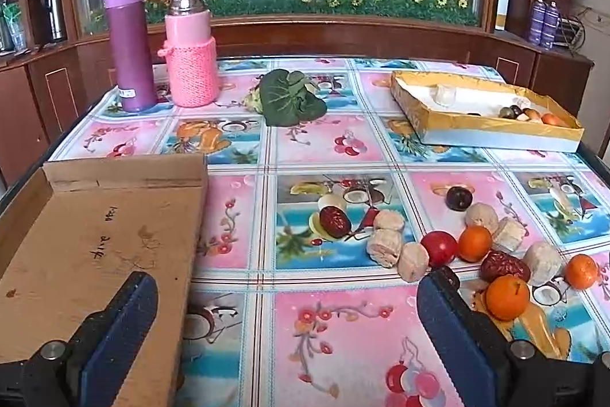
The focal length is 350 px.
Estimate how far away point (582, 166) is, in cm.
39.2
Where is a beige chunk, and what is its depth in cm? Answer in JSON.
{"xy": [383, 246], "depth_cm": 26.0}
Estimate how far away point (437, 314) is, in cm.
9.3
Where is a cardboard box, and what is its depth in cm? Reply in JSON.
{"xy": [87, 223], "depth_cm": 30.4}
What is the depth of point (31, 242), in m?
0.280
